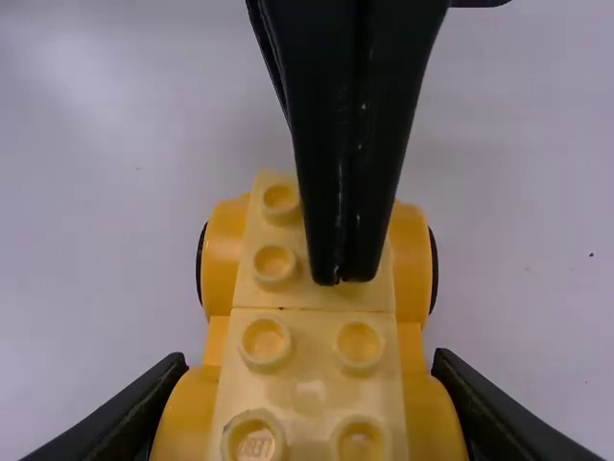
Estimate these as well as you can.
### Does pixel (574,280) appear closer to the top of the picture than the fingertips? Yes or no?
yes

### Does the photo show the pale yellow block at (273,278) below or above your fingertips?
above

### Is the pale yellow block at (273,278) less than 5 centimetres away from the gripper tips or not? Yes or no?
yes

